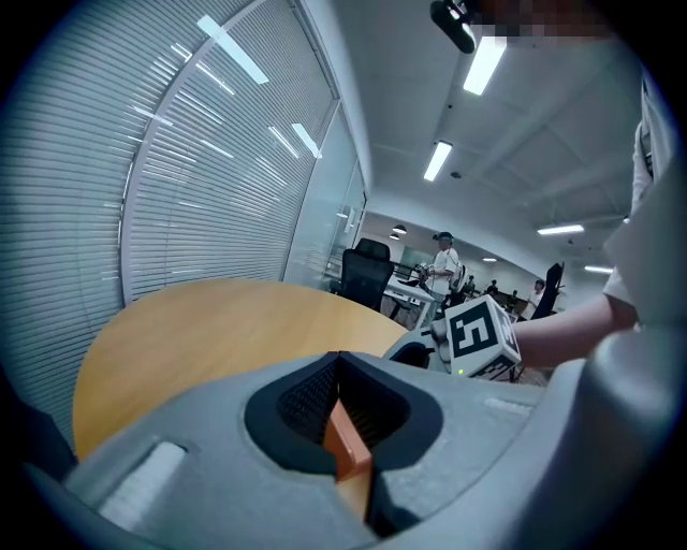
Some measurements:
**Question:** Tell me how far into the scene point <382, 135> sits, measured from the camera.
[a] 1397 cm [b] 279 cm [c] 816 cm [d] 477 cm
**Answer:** [b] 279 cm

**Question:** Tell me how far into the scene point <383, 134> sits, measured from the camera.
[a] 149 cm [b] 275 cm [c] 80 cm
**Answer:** [b] 275 cm

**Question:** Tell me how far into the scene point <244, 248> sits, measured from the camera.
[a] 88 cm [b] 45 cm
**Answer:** [a] 88 cm

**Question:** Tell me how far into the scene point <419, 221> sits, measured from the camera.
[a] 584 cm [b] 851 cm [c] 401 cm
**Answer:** [c] 401 cm

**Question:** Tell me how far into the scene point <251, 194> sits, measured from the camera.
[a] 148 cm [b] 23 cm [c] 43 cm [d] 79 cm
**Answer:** [d] 79 cm

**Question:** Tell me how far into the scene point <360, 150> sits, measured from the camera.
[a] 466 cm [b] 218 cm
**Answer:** [b] 218 cm

